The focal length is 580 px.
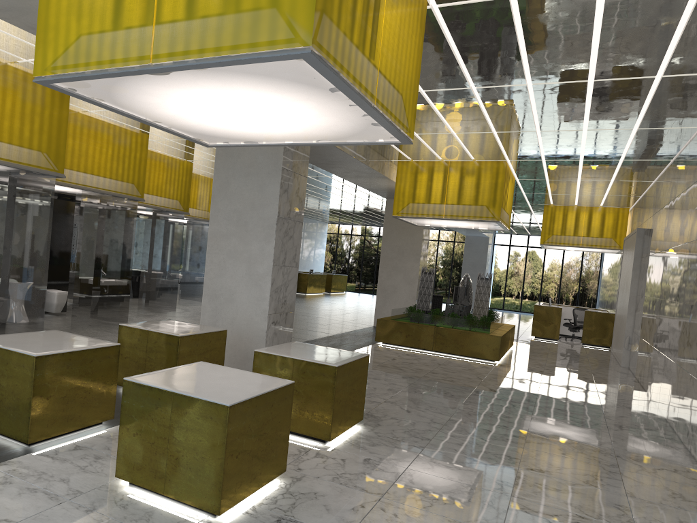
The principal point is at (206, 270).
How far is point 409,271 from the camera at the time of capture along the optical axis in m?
23.8

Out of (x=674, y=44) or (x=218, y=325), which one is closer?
(x=674, y=44)

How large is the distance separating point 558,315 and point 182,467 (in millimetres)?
24765

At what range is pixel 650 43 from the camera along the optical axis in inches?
310

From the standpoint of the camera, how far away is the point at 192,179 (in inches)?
1013

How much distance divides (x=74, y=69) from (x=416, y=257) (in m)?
20.5

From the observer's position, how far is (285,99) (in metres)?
5.87

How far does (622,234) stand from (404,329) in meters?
12.8

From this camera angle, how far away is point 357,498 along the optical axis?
21.0 ft

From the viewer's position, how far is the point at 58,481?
20.0 ft

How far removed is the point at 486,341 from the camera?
17.2 meters

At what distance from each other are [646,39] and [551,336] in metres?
20.5

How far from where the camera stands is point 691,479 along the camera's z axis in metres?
8.14

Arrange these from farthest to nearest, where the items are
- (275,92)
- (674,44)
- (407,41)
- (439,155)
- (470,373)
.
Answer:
(439,155) → (470,373) → (674,44) → (407,41) → (275,92)

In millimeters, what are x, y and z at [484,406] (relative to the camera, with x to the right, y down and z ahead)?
(5425, 2678, 11400)

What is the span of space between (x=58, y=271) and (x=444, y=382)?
12191mm

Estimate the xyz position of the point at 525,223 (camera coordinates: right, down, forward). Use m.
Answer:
(18.98, -2.82, 34.67)

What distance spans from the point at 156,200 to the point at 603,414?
14.6 meters

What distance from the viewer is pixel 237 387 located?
6128 mm

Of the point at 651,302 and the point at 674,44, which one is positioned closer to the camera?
the point at 674,44

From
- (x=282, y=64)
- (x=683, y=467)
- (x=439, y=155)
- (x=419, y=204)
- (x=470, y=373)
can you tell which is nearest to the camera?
(x=282, y=64)

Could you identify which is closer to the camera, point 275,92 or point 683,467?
point 275,92

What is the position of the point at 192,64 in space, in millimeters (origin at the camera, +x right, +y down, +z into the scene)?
(-122, -1759, 4962)
